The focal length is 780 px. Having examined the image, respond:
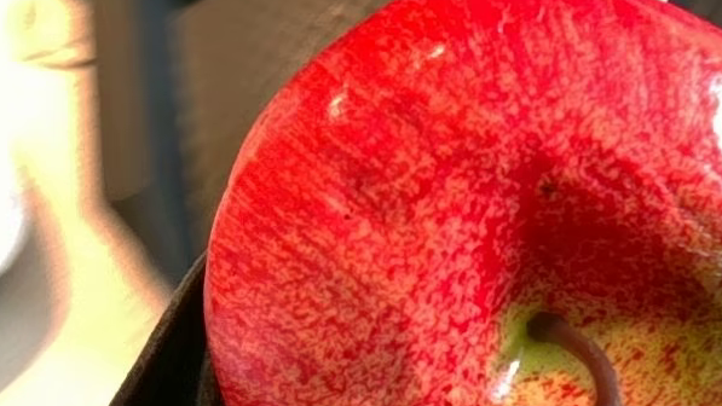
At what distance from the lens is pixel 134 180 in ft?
1.212

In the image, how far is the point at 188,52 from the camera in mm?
440

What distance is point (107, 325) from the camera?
1.245 ft

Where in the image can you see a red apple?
(524, 288)

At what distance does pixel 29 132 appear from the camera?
1.495ft

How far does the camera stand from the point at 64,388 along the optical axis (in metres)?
0.368

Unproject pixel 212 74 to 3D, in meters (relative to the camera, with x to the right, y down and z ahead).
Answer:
(-0.077, -0.067, 0.429)

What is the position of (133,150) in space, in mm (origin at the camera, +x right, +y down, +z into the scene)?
(-105, -24, 378)

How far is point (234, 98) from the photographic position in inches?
16.46

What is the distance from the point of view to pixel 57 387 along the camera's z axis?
370 millimetres

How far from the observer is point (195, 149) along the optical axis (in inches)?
16.07
